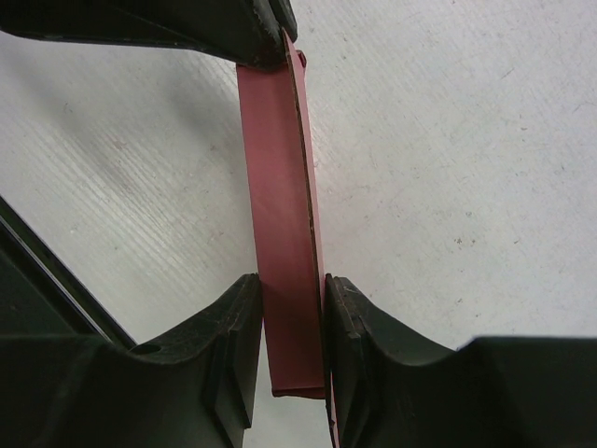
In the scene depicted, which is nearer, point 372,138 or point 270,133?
point 270,133

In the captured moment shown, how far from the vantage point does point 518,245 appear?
0.771 ft

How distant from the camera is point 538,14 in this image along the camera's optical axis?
225 millimetres

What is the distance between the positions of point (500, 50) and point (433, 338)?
184 millimetres

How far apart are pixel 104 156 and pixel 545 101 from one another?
269mm

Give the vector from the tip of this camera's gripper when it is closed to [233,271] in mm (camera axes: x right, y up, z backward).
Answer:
(-34, -10, -66)

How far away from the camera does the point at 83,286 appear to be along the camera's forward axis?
8.13 inches

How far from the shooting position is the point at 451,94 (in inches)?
8.77

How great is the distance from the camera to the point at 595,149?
0.236 metres

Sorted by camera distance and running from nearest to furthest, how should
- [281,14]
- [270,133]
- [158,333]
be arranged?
[281,14]
[270,133]
[158,333]

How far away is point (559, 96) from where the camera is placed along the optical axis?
0.758 feet

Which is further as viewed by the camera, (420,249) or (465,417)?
(420,249)

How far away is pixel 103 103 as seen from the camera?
0.201 meters

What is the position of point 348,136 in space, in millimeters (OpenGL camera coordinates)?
(31, 51, -218)

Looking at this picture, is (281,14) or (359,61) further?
(359,61)

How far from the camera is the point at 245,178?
0.697 ft

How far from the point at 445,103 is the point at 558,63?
8.0cm

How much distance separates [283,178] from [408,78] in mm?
134

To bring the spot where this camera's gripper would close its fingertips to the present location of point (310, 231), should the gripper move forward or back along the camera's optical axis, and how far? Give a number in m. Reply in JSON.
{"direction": "back", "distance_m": 0.018}

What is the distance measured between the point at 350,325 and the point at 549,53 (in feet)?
0.789

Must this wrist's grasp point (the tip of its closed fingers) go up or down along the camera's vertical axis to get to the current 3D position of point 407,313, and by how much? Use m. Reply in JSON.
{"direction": "down", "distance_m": 0.038}

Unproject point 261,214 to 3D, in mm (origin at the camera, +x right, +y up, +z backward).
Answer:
(-13, 3, -133)

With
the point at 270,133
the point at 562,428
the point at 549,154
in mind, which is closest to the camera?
the point at 562,428

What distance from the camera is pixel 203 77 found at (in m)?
0.206

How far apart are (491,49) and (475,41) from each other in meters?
0.011

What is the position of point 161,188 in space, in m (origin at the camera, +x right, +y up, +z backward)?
(-0.076, 0.020, -0.208)

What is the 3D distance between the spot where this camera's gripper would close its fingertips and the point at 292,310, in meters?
0.021
